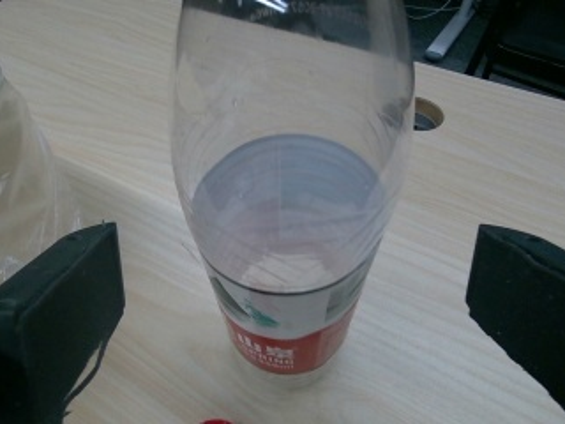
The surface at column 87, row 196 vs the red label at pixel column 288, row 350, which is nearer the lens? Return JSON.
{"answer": "red label at pixel column 288, row 350"}
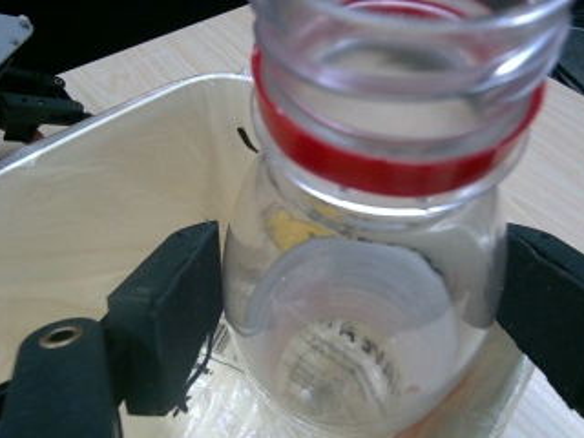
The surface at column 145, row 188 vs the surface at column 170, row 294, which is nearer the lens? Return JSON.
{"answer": "surface at column 170, row 294"}
